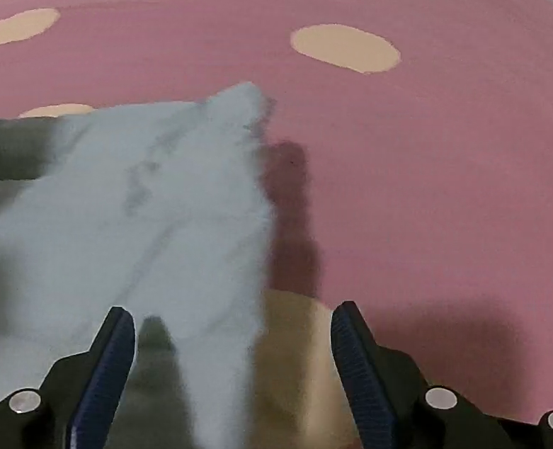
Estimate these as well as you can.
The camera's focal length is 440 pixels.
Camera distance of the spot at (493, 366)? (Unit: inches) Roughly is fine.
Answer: 7 in
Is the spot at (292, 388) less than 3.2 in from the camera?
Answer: no
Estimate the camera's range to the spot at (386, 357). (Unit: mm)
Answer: 92 mm
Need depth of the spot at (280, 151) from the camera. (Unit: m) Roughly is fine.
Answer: 0.28 m
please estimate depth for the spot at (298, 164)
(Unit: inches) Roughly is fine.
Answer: 11 in
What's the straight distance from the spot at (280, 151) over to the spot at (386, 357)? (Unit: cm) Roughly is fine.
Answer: 20 cm
